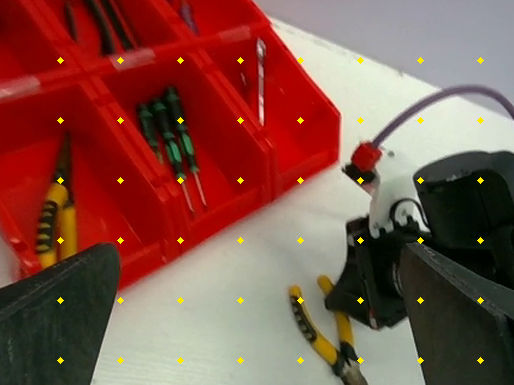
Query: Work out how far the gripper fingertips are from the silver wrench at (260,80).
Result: Measured from the fingertips, the silver wrench at (260,80) is 43.1cm away.
